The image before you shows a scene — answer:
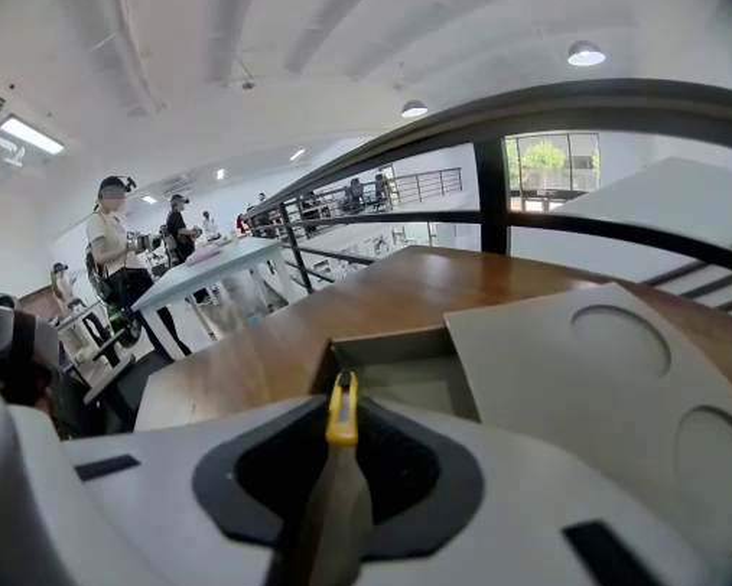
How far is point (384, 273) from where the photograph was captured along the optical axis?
16.34 inches

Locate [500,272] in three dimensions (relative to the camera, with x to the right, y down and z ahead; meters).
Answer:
(0.218, -0.034, 0.327)

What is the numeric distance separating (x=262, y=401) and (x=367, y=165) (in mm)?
698

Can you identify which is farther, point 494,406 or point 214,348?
point 214,348

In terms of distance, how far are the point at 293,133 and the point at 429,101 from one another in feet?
13.761

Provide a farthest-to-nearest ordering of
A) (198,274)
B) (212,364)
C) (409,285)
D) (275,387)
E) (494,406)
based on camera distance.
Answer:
1. (198,274)
2. (409,285)
3. (212,364)
4. (275,387)
5. (494,406)

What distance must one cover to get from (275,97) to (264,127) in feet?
2.154

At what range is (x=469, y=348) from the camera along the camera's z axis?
0.142 meters

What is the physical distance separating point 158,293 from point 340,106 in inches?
201.90

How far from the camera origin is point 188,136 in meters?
2.529

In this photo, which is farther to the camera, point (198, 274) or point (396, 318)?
point (198, 274)

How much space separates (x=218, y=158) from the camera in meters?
3.012

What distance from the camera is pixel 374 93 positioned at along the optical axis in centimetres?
409.8

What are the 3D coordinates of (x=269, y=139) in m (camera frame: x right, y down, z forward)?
(-1.791, -2.943, 3.402)

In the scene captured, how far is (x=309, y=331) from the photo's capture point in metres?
0.296

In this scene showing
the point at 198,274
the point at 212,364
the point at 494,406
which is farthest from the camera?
the point at 198,274

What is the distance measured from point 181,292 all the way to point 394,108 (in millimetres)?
6201

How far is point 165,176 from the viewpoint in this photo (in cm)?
256.0

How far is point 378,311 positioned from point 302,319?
120 millimetres

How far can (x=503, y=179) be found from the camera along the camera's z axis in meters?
0.357

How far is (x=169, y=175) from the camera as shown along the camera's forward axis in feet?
8.524

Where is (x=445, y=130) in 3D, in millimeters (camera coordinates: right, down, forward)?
(175, -346, 394)

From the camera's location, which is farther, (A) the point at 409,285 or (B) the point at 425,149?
(B) the point at 425,149
